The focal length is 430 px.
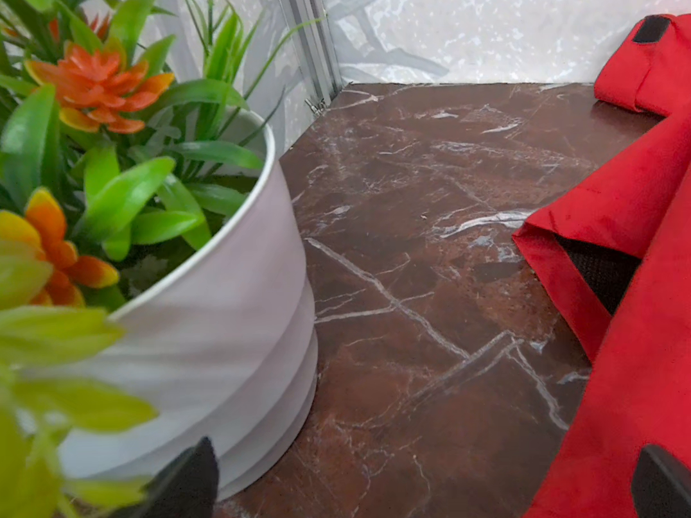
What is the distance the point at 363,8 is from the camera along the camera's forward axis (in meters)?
0.452

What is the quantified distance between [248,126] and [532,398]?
0.157 meters

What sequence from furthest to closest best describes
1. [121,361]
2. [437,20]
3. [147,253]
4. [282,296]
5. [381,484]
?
[437,20], [381,484], [282,296], [147,253], [121,361]

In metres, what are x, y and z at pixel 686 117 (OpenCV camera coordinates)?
(0.139, -0.054, 0.152)

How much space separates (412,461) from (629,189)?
144 mm

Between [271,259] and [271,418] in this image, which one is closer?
[271,259]

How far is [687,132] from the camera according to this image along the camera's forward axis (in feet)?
0.494

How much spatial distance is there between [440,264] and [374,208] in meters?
0.075

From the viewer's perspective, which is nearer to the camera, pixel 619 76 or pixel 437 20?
pixel 619 76

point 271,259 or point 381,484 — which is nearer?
point 271,259

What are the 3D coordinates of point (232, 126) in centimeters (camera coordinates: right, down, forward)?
(-3.7, -4.3, 15.6)

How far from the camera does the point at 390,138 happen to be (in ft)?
1.216

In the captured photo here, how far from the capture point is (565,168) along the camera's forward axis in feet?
0.934

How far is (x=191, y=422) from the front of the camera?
0.468ft

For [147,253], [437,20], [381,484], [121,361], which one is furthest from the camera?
[437,20]

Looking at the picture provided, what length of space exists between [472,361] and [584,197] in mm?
91

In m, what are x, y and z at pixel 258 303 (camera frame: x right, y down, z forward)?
(-0.026, 0.013, 0.144)

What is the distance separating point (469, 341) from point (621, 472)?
0.341ft

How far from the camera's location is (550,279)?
219 millimetres

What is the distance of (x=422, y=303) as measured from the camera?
24.0cm

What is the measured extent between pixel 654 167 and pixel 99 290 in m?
0.198

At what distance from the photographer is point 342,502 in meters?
0.184

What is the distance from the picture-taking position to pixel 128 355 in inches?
4.38
